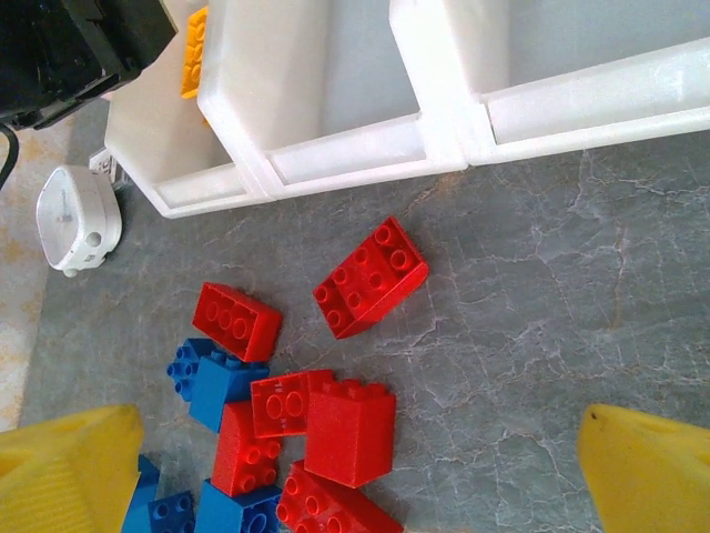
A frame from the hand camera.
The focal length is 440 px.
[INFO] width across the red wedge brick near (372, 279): 3.5 cm
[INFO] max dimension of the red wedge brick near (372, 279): 6.2 cm
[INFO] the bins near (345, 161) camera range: 21.6 cm
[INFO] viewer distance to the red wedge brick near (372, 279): 21.5 cm
